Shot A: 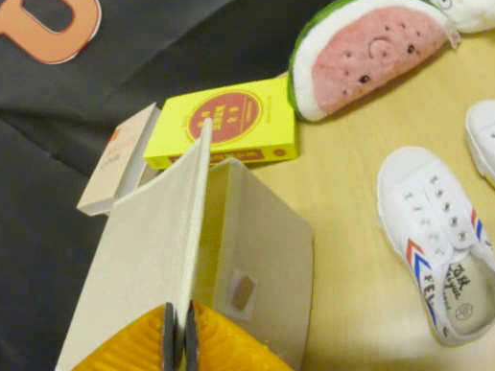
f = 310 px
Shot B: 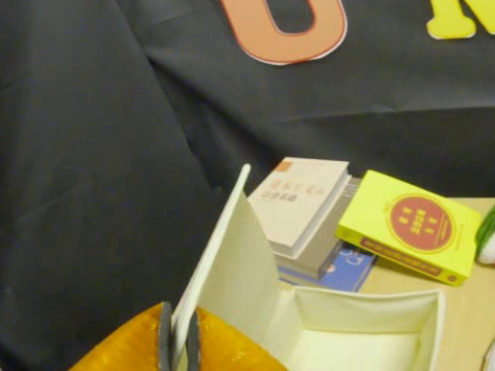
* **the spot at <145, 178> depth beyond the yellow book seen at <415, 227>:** 365 mm
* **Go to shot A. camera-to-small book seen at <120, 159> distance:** 591 mm
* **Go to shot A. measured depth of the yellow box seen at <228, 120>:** 501 mm
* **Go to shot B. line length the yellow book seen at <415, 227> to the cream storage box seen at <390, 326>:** 207 mm
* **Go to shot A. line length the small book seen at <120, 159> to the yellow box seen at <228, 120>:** 251 mm
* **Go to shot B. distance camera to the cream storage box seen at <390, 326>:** 366 mm
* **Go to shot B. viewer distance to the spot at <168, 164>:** 904 mm
